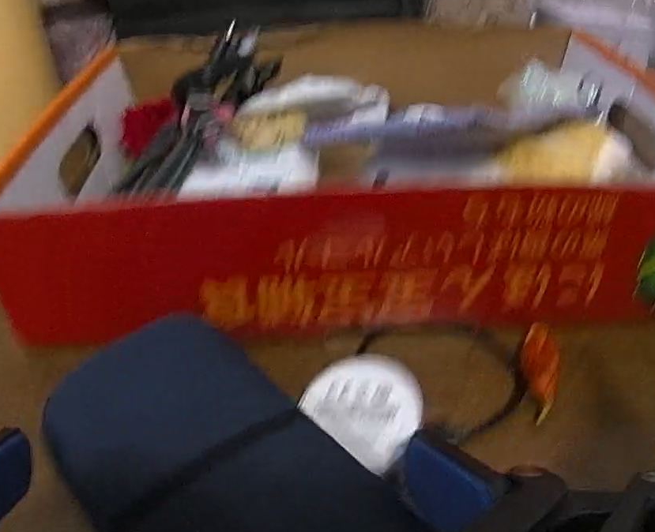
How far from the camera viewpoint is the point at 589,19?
1.517 feet

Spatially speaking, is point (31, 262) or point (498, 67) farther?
point (498, 67)

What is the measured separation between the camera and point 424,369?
8.65 inches

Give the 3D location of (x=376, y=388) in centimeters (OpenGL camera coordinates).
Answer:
(1.7, -4.0, -18.9)

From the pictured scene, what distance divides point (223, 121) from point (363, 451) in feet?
0.56

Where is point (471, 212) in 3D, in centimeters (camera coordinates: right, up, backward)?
(4.9, 1.8, -19.5)

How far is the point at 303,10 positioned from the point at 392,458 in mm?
423

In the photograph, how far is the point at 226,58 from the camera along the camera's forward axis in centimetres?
26.9

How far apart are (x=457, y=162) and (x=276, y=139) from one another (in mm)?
84

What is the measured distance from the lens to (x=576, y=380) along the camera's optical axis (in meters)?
0.21

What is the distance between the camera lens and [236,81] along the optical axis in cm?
27.9

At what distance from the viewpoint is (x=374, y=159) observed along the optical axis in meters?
0.26

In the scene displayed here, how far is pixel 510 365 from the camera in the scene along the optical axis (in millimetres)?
220

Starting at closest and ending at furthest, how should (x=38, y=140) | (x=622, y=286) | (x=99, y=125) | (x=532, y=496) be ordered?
1. (x=532, y=496)
2. (x=622, y=286)
3. (x=38, y=140)
4. (x=99, y=125)

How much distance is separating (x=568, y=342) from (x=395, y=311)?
0.08 metres

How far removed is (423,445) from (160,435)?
0.08 meters

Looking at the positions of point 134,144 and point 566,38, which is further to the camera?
point 566,38

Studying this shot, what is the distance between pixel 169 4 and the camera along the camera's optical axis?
0.48 metres

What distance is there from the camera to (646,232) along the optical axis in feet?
0.67

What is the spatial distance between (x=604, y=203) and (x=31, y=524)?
0.23m

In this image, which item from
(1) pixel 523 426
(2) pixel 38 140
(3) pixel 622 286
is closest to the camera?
(1) pixel 523 426

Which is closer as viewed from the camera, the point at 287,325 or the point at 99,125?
the point at 287,325

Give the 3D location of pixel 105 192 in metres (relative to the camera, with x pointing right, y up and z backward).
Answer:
(-0.127, 0.044, -0.321)
